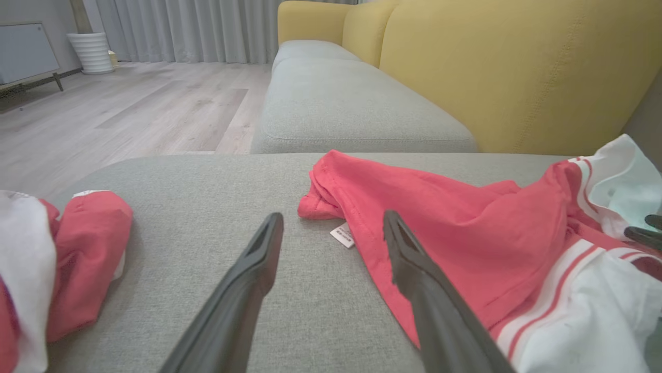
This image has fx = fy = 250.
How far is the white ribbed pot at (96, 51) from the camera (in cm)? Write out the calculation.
Real size ~ 29.7 cm
Opposite edges: (77, 56), (108, 48)
Size in pixels = sqrt((108 - 77)**2 + (56 - 48)**2) = 32 px
Distance = focal length * real size / size in pixels = 250 * 29.7 / 32 = 232.0 cm
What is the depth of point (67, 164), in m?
1.044
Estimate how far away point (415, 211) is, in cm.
21.0
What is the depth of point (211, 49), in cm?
318.9
